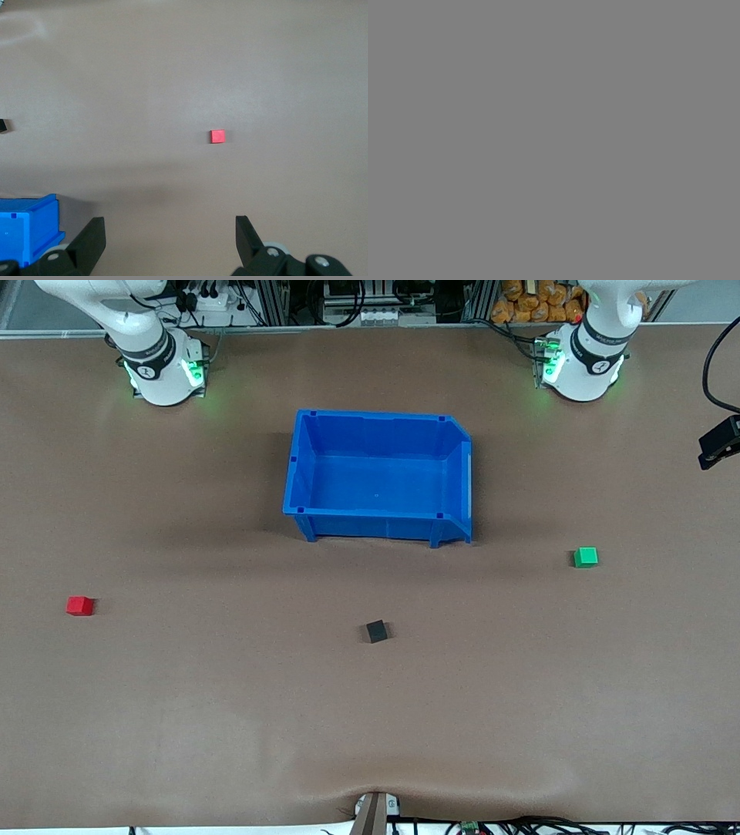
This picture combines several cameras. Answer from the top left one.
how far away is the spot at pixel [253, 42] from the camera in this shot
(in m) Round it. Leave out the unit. 0.62
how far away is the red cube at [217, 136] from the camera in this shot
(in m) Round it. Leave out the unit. 0.62
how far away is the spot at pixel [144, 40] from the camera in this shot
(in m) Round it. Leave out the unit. 0.63
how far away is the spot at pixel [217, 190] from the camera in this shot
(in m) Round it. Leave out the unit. 0.65
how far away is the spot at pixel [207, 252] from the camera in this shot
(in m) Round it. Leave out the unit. 0.66
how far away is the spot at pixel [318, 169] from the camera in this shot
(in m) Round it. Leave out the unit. 0.63
